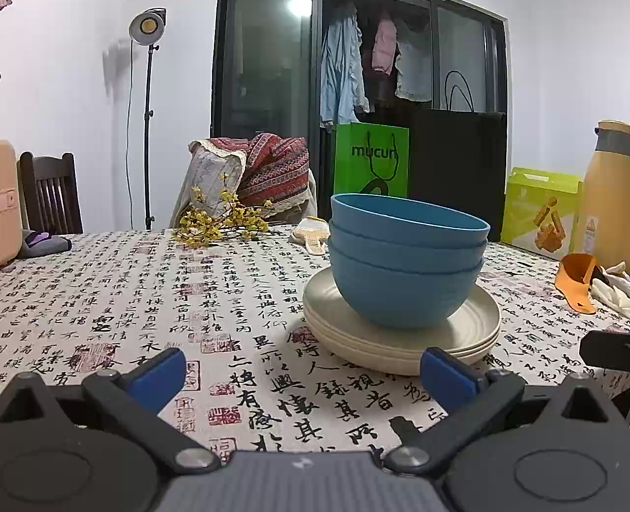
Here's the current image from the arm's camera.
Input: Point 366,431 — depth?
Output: 227 mm
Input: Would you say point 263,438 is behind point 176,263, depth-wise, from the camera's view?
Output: no
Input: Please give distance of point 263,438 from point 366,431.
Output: 68 mm
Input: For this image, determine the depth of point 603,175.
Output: 543 mm
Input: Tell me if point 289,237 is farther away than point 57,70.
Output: no
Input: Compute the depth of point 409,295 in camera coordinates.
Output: 283 mm
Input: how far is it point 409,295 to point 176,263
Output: 441 mm
